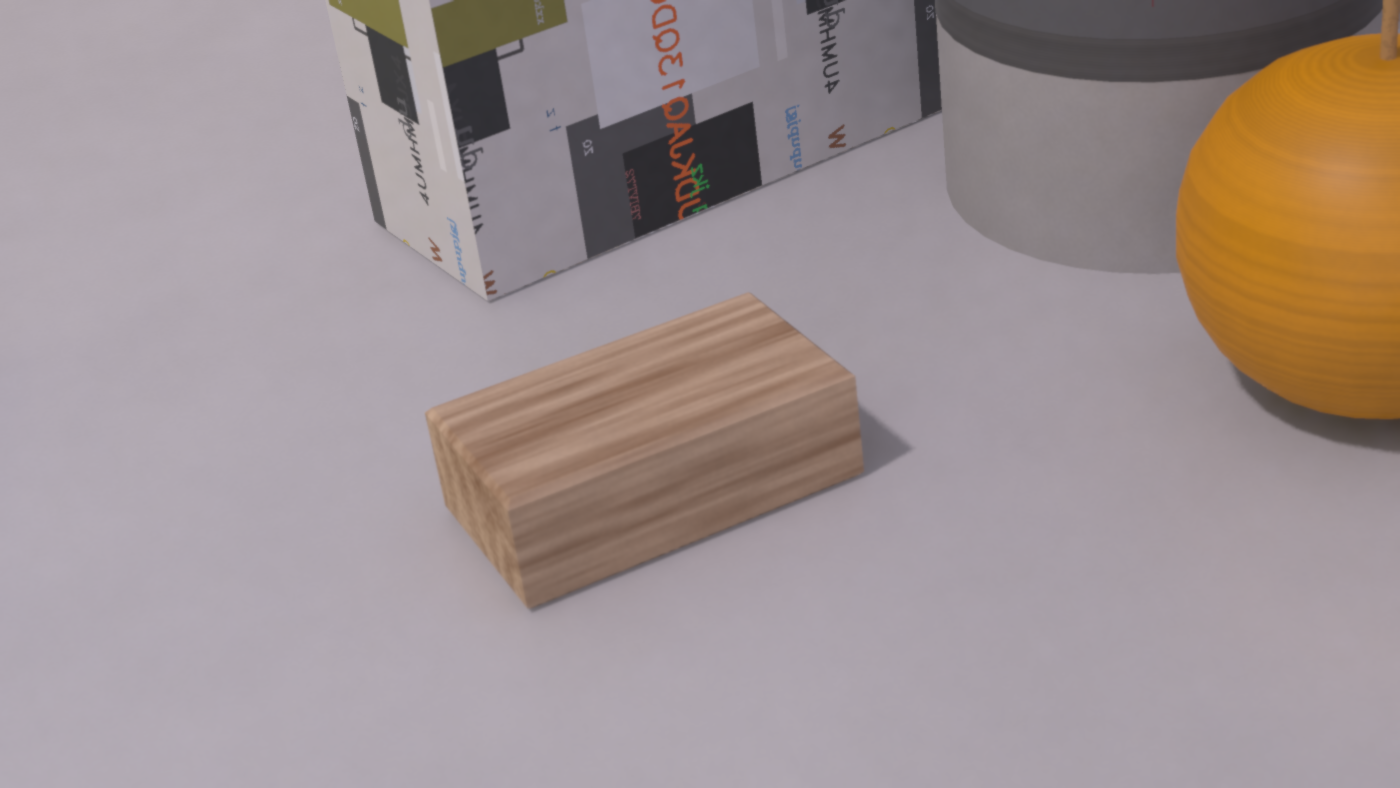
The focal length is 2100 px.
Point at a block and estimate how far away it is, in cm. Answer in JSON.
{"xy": [644, 445], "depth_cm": 33.4}
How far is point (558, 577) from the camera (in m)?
0.335
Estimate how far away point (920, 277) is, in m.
0.413
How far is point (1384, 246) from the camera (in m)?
0.317
